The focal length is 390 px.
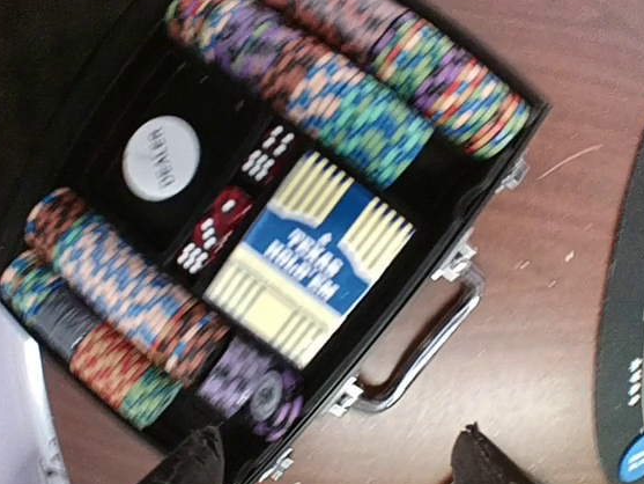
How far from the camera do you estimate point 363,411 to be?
22.3 centimetres

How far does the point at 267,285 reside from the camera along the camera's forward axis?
0.631 ft

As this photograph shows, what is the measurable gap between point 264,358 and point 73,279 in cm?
11.2

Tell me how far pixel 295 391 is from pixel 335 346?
0.103 feet

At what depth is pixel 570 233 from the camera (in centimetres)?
21.2

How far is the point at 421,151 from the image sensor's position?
193mm

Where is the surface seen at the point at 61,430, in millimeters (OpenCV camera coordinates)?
(-204, 144, 233)

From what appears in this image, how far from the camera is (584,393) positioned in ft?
0.716

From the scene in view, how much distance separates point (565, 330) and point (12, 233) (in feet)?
1.152

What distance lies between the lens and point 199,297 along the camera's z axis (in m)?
0.197

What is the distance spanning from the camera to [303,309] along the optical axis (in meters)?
0.193

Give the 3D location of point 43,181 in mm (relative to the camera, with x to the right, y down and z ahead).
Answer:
(-157, -35, 180)

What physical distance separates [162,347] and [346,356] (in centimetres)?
9.1

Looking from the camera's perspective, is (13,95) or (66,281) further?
(66,281)

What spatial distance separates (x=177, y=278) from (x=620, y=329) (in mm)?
289

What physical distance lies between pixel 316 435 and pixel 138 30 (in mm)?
259

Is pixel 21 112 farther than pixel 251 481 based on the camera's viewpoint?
No

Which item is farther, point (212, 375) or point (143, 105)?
point (143, 105)

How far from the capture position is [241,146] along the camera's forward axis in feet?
0.648

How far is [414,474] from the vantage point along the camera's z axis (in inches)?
8.88

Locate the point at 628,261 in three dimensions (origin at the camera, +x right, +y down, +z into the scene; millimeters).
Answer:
(209, 12, 209)
